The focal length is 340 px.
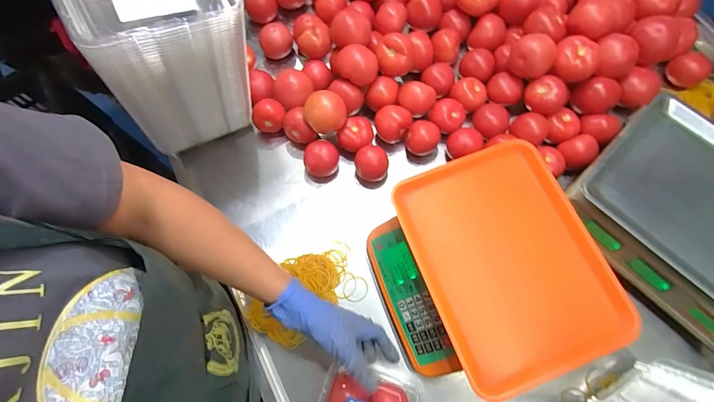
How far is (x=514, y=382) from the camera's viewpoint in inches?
16.00

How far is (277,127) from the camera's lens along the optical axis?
639mm

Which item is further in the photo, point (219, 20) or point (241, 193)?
point (241, 193)

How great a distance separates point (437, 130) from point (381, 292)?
0.985 ft

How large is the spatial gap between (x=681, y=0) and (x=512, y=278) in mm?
605

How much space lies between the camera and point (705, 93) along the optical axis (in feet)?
2.111

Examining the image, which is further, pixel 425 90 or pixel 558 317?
pixel 425 90

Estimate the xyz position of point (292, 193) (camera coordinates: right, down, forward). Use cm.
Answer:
(-11.9, -1.4, 63.1)

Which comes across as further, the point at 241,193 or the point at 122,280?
the point at 241,193

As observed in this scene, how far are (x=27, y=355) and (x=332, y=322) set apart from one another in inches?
11.41

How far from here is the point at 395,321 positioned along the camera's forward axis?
51.9cm

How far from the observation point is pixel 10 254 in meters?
0.183

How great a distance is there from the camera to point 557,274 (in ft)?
1.541

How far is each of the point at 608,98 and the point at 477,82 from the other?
22.7 cm

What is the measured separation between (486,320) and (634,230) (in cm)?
24.5

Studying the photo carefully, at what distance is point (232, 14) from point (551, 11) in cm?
54.4

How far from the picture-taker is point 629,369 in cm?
48.9

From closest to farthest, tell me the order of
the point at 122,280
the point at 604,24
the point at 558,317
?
the point at 122,280, the point at 558,317, the point at 604,24

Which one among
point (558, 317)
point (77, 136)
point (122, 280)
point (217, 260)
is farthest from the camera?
point (558, 317)

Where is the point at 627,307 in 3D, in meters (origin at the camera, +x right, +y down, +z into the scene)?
(0.338, 0.134, 0.425)

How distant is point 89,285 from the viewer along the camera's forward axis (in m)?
0.208

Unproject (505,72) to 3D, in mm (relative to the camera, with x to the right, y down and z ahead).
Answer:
(269, -232, 615)

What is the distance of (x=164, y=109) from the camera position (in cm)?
49.7
